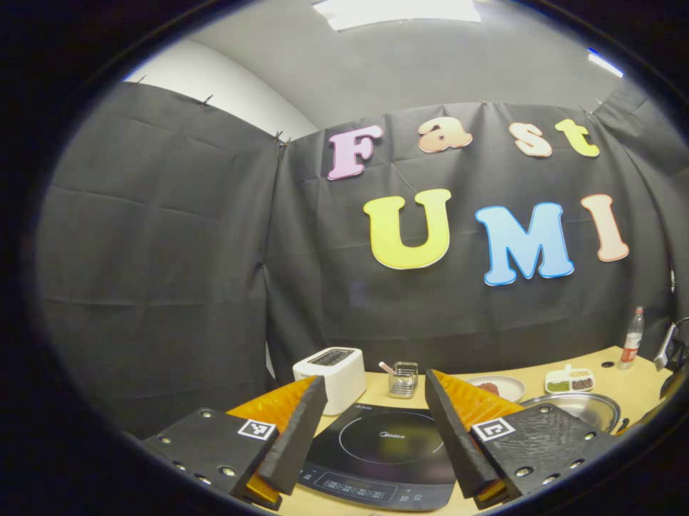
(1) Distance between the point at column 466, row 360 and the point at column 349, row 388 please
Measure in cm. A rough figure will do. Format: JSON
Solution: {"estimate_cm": 46}
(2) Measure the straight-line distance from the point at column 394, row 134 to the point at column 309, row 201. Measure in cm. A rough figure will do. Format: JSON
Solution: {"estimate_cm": 58}
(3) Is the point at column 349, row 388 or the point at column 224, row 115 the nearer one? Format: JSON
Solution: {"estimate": "point at column 349, row 388"}
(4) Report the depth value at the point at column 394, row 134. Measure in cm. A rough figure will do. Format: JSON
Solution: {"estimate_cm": 99}
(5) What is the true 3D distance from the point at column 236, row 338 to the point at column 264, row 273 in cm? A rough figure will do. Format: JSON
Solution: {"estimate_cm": 38}
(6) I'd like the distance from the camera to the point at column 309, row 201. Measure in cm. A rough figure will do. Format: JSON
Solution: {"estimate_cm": 111}
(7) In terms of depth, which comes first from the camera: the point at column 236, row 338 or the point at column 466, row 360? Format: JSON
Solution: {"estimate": "point at column 466, row 360"}
